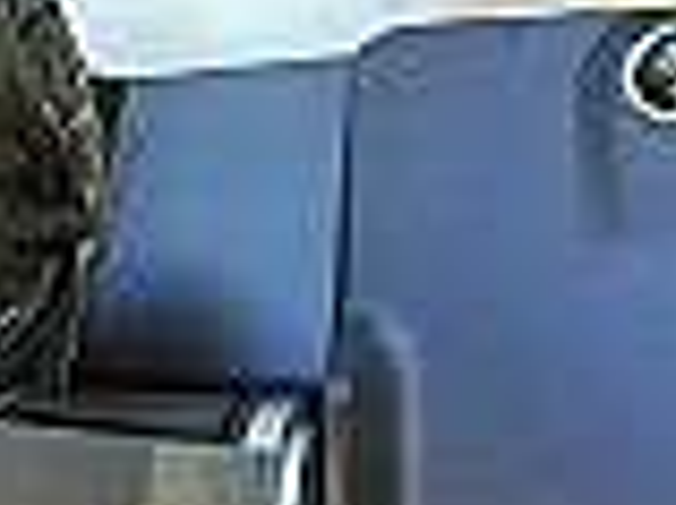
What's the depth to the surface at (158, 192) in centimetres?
52cm
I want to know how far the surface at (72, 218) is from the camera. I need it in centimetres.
38cm
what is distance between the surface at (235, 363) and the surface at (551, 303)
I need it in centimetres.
18cm
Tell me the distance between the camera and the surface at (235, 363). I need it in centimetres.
45cm
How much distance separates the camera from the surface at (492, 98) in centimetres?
45cm
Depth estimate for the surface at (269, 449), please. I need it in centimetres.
33cm
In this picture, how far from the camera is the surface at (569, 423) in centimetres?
39cm
